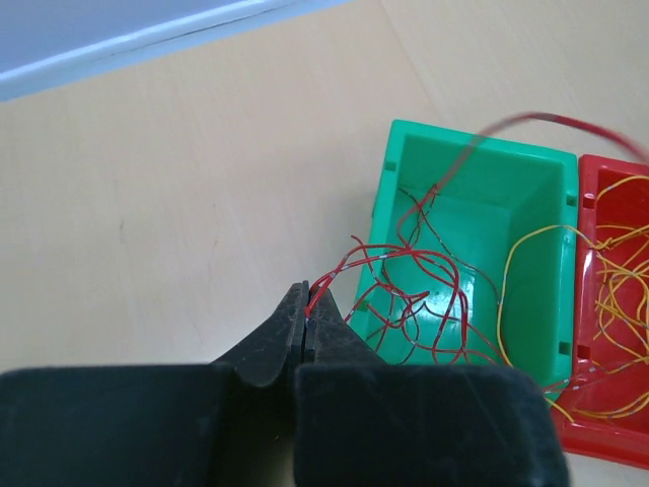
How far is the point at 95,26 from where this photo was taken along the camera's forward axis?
363mm

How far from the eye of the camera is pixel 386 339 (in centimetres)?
28.9

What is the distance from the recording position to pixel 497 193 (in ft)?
0.967

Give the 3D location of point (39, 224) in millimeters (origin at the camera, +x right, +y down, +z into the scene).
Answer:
(-238, -20, 325)

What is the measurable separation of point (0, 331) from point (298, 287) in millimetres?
293

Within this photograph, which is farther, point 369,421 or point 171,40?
point 171,40

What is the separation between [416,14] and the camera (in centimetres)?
38.0

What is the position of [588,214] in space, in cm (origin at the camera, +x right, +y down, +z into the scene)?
(15.6, -2.1, 23.5)

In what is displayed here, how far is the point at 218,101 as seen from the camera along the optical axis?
35.5cm

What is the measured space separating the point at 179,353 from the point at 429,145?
0.230 m

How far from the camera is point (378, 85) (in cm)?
35.7

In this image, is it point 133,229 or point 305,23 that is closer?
point 133,229

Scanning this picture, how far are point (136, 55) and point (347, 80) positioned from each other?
0.204m

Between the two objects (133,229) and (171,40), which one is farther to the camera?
(171,40)

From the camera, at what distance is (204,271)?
31.0 centimetres

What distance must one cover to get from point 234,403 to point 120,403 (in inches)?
0.51

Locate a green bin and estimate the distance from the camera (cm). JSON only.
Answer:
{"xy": [460, 141], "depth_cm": 25.0}

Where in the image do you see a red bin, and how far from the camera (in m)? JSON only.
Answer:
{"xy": [597, 437], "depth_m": 0.230}

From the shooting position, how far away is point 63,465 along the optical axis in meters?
0.029
